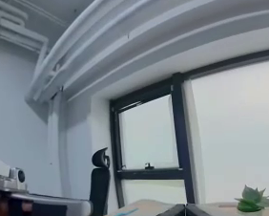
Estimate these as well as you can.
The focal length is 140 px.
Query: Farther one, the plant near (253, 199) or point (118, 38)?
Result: point (118, 38)
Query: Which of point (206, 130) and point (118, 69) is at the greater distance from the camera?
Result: point (118, 69)
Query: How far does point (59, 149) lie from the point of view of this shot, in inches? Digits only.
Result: 76.2
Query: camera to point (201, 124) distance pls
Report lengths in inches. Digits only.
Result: 44.3
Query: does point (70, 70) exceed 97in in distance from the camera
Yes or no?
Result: No.
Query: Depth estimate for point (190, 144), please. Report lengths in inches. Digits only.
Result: 43.1
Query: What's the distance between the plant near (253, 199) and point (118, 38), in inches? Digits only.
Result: 51.8
